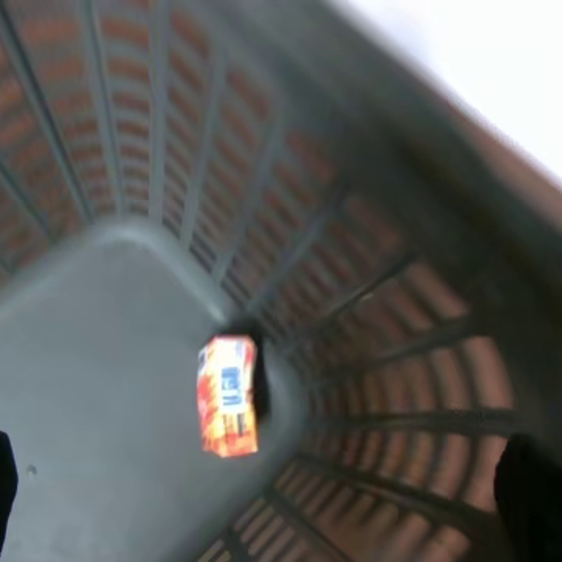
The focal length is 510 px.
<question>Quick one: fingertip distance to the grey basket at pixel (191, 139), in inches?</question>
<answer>7.7 inches</answer>
